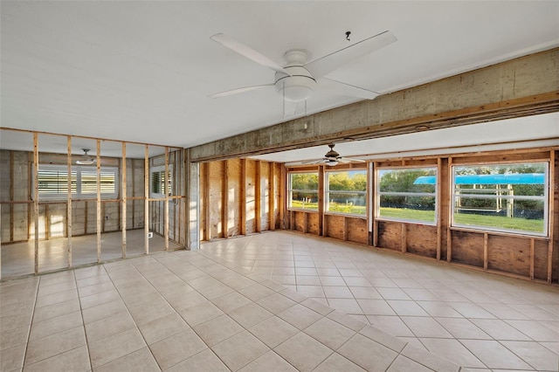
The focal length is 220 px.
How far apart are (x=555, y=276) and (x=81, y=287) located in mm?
8689

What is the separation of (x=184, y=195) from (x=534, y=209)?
8.13 m

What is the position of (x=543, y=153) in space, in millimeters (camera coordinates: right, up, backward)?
(5270, 653, -4465)

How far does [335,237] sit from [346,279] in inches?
141

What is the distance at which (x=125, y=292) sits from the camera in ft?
12.1

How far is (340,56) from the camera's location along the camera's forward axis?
128 centimetres

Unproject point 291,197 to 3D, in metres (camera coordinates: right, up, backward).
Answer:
(0.49, -0.49, -9.32)

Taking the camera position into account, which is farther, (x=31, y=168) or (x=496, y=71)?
(x=31, y=168)

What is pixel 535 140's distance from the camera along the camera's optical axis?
13.7 ft

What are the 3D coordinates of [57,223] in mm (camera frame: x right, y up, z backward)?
(-7196, -1202, -7246)

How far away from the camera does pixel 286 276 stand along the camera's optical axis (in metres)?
4.43

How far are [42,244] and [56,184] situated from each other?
1.94 metres

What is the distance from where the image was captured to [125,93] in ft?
8.05

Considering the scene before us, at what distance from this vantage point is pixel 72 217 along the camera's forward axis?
752 cm

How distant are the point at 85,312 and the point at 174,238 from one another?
3.89 metres

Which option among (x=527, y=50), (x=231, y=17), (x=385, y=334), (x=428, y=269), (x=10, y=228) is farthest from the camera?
(x=10, y=228)

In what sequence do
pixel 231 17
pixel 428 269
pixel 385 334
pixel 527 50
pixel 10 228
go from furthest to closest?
1. pixel 10 228
2. pixel 428 269
3. pixel 385 334
4. pixel 527 50
5. pixel 231 17

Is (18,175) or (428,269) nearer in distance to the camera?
(428,269)

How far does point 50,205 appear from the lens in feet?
23.3

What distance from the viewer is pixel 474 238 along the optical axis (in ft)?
17.0

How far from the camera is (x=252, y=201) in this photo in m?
8.37

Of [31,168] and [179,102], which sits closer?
[179,102]

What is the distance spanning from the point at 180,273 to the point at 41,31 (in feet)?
13.5
